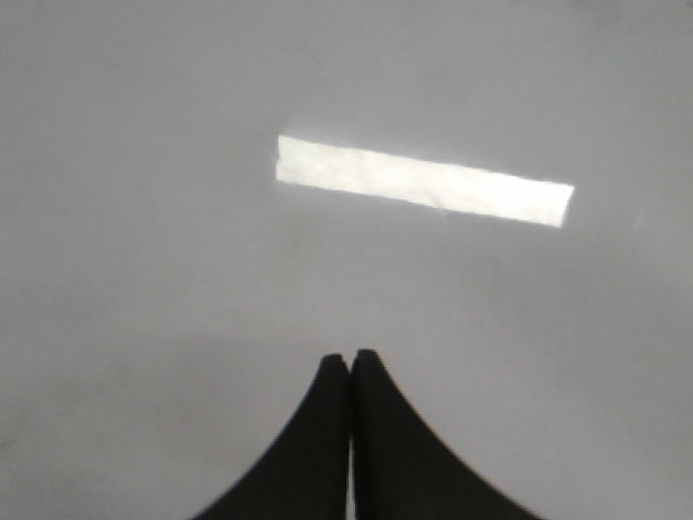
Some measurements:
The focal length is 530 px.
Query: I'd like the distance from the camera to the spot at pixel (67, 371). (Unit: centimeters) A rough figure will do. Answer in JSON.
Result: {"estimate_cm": 19}
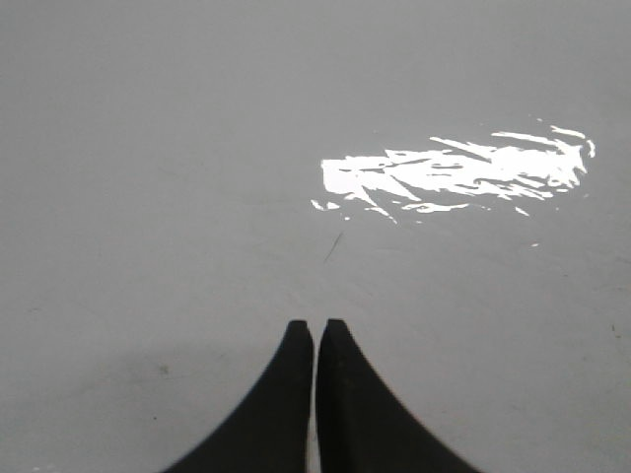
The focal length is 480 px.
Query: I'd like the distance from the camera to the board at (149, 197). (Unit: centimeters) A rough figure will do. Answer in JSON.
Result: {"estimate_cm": 23}
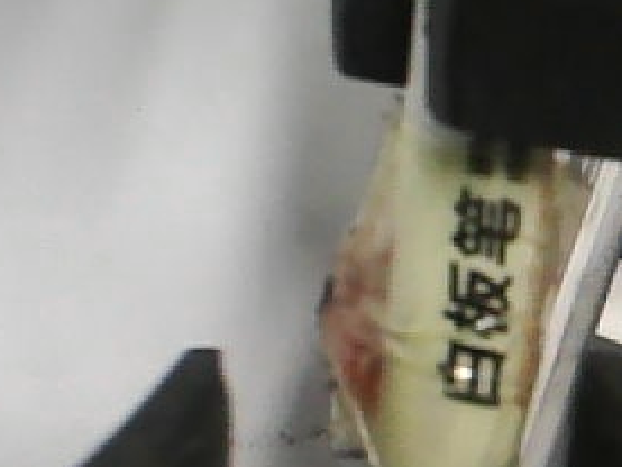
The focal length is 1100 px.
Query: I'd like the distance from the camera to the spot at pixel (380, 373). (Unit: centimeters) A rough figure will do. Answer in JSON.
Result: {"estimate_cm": 10}
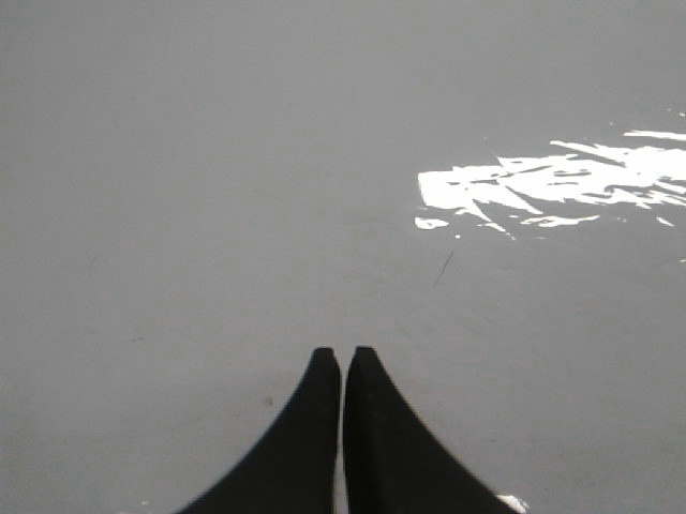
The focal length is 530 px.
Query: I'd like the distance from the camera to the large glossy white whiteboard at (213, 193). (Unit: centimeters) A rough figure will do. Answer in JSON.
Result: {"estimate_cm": 24}
